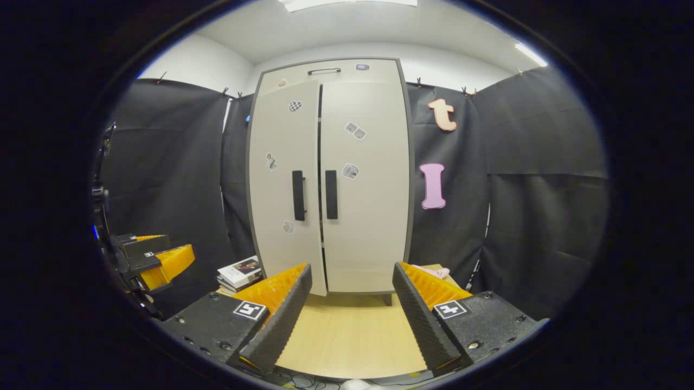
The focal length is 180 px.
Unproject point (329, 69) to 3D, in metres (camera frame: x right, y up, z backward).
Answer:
(-0.069, 0.519, -0.441)

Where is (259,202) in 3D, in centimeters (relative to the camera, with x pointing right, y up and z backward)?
(-28.6, -1.2, -49.9)

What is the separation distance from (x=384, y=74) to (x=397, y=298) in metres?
0.974

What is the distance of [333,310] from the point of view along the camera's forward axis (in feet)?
1.783

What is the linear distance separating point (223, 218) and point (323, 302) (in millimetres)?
974

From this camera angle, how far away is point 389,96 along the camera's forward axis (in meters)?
0.429

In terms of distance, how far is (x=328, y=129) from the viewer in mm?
436

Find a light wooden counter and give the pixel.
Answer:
[347,336]

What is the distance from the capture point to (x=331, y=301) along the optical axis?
59.8cm

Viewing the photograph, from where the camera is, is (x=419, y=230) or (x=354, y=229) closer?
(x=354, y=229)

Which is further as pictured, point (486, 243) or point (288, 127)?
point (486, 243)

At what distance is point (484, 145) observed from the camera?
908 mm

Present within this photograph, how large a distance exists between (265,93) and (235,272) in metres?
0.867

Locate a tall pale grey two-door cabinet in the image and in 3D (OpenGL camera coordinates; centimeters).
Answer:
(330, 178), at (-5.0, 6.3, -44.9)

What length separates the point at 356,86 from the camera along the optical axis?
419mm

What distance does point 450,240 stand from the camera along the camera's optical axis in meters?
1.022

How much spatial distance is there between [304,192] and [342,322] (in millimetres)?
533

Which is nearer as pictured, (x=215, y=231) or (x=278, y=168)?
(x=278, y=168)

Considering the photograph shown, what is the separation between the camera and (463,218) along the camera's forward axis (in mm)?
994
